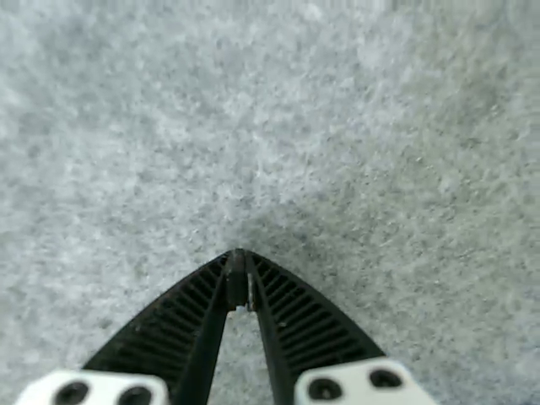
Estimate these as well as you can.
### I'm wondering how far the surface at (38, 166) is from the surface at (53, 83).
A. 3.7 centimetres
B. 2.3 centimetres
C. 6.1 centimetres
B. 2.3 centimetres

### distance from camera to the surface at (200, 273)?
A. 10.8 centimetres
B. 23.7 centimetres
A. 10.8 centimetres

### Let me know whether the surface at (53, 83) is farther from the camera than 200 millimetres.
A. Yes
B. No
B. No

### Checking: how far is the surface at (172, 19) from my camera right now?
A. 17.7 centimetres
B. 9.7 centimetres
B. 9.7 centimetres

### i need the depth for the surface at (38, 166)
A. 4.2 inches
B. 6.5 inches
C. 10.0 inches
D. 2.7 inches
A. 4.2 inches

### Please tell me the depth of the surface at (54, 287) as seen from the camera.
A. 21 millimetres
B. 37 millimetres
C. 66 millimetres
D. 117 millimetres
D. 117 millimetres

